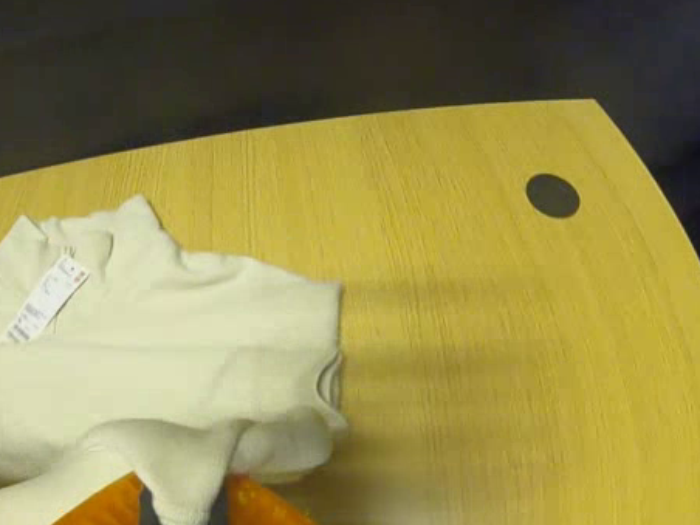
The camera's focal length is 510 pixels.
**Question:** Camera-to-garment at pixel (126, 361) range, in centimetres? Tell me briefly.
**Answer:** Roughly 38.5 cm from the viewpoint.

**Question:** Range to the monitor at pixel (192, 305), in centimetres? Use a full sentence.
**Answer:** I can't answer that: there isn't a monitor in the photo.

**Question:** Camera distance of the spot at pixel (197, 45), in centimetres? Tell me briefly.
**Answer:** Somewhere near 38.7 cm.

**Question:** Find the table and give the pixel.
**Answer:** (559, 392)

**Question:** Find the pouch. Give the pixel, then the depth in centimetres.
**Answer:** I'd need a view that shows the pouch, and this one doesn't.

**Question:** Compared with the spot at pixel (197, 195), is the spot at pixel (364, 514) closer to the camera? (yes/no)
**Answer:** yes

